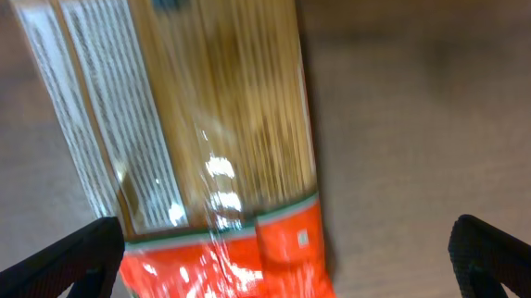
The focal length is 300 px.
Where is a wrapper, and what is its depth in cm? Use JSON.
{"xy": [164, 44], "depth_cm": 8.7}
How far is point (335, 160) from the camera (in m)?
0.139
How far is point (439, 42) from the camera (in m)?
0.126
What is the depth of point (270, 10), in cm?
9.4
